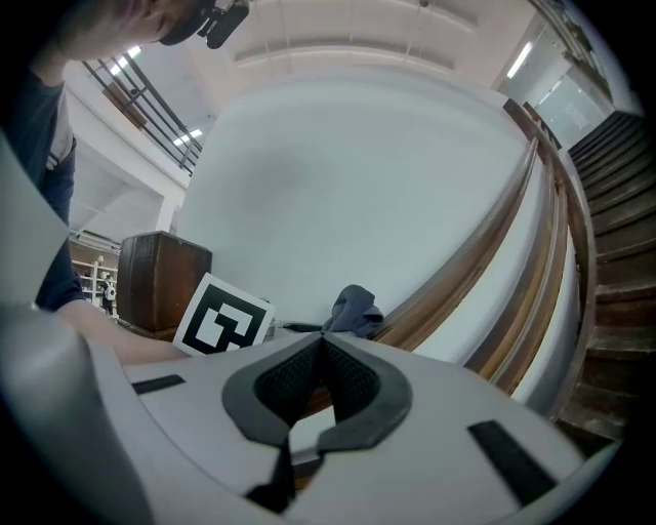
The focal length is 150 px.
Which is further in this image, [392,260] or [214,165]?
[214,165]

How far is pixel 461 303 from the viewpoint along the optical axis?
0.272 meters

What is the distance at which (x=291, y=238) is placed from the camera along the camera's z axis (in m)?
0.307

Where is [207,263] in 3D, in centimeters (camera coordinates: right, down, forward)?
(-26.3, 0.6, 28.8)

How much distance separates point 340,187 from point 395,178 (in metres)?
0.137

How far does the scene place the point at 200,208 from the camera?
32.7 cm

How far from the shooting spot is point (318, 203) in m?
0.320

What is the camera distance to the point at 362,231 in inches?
12.11

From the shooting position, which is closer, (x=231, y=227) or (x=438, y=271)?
(x=438, y=271)

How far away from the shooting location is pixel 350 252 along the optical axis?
0.984ft

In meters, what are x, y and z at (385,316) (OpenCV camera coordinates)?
(0.101, 0.099, 0.254)

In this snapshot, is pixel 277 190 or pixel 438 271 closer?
pixel 438 271

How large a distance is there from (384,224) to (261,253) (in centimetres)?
26.2

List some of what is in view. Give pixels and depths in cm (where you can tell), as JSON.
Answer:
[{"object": "handrail", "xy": [482, 255]}, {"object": "cloth", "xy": [353, 309], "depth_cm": 19.9}]

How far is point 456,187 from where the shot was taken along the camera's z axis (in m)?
0.332

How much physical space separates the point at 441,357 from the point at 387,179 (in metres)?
0.415

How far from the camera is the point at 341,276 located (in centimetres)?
29.2
